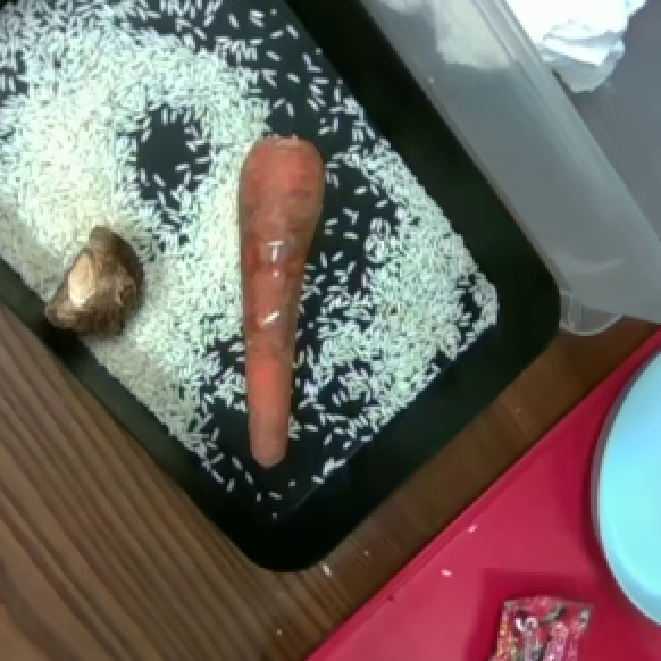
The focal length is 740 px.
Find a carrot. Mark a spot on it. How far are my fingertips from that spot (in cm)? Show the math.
Where the fingertips would meet: at (325, 621), depth: about 9.5 cm
Carrot: at (282, 178), depth: about 30.3 cm
Ahead = object depth - fingertip depth = 30.3 - 9.5 = 20.8 cm
Right of the fingertips: about -2.0 cm
Down from the fingertips: about -10.9 cm
Total distance = sqrt(ahead^2 + right^2 + down^2) = sqrt(20.8^2 + (-2.0)^2 + (-10.9)^2) = 23.6 cm
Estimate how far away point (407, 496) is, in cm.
37.8
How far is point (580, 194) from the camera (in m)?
0.291
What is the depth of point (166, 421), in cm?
33.5
